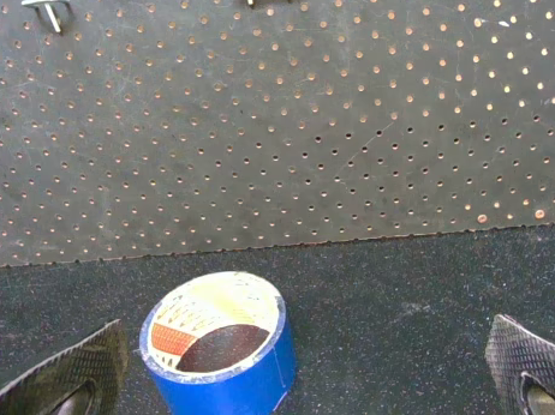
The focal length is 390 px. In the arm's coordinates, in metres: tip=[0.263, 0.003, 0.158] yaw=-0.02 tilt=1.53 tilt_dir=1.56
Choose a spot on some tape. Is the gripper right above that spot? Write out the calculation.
Tape: at (218, 342)
Going straight down, the gripper lands: below the image
Offset right in the image ≈ -0.088 m
Offset up in the image ≈ 0.124 m
Image right, in the arm's axes = (cos(yaw), sin(yaw)) = (cos(-0.02), sin(-0.02)) = (1.000, -0.020)
Image up, in the arm's axes = (-sin(yaw), cos(yaw)) = (0.020, 1.000)
Move = offset right × image right + offset up × image up = -0.088 × (1.000, -0.020) + 0.124 × (0.020, 1.000) = (-0.086, 0.126) m
New position = tip + move = (0.263, 0.003) + (-0.086, 0.126) = (0.177, 0.129) m
Distance to move = √((-0.086)² + 0.126²) = 0.153 m
Lined up (within 0.02 m)? 0.153 ≥ 0.02, so no
